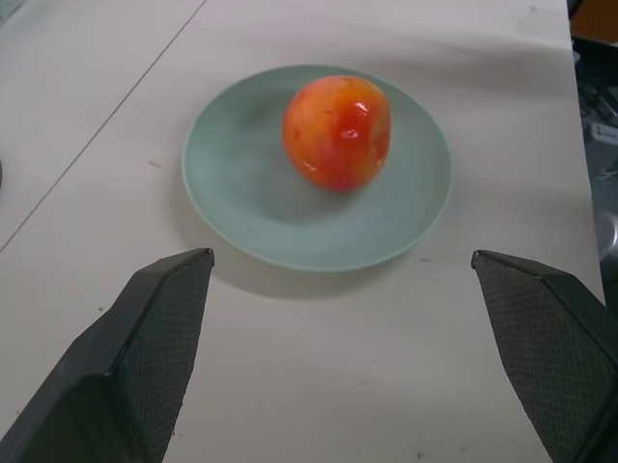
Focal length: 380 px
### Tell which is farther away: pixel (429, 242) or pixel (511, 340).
pixel (429, 242)

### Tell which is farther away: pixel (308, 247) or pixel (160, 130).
pixel (160, 130)

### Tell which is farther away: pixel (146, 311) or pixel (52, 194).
pixel (52, 194)

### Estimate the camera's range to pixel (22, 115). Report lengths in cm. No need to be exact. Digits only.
31

